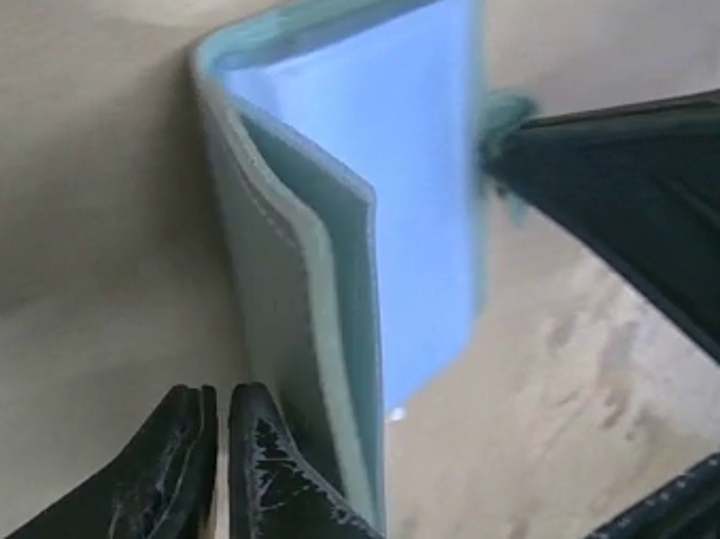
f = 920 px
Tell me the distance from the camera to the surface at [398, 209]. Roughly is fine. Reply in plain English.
About 8 inches.
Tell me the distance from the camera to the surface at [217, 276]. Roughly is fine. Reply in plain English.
About 8 inches.
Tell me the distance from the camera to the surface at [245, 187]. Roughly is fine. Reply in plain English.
About 6 inches.
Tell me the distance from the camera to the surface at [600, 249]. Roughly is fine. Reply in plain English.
About 9 inches.
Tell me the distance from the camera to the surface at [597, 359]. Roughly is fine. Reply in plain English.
About 13 inches.
